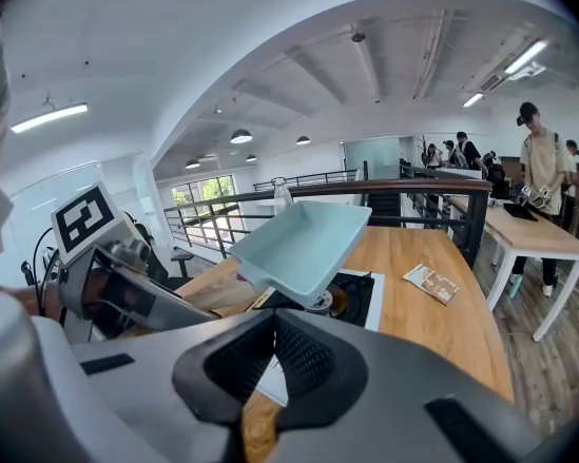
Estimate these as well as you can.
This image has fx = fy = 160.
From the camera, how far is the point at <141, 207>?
3.11 m

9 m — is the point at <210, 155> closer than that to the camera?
Yes

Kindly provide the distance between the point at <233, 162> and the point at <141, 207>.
3.81 m

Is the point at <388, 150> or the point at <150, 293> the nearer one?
The point at <150, 293>

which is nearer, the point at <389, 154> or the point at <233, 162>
The point at <389, 154>

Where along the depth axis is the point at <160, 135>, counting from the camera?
1.96 m

